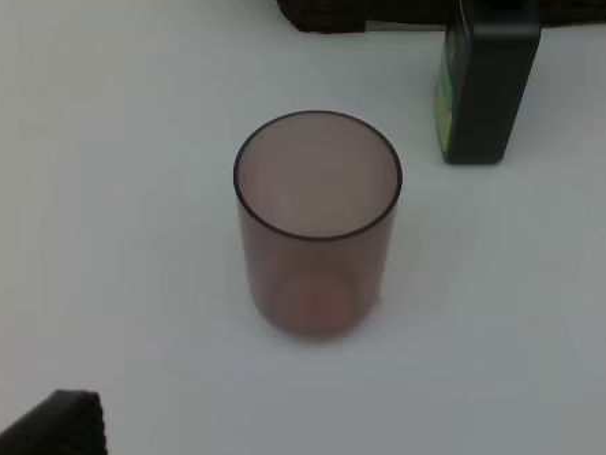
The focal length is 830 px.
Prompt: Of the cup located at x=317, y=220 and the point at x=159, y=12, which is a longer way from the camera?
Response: The point at x=159, y=12.

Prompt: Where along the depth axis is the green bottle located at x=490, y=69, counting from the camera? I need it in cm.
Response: 40 centimetres.

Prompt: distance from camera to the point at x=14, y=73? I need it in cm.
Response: 52 centimetres.

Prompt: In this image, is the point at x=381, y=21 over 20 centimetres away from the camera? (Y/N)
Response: Y.

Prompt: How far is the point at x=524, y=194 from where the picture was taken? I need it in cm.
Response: 46 centimetres.

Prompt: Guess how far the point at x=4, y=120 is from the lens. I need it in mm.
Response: 493 millimetres.

